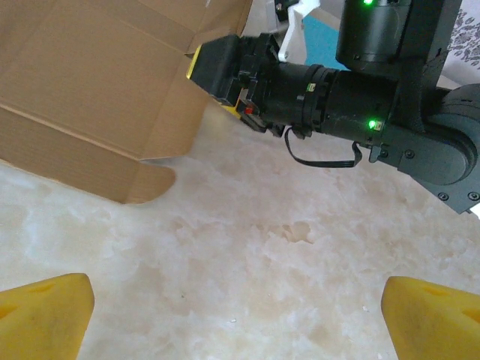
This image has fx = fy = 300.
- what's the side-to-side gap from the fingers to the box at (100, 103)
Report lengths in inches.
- Maybe 5.6 inches to the left.
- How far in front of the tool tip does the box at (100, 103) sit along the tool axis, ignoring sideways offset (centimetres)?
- 24.0 centimetres more.
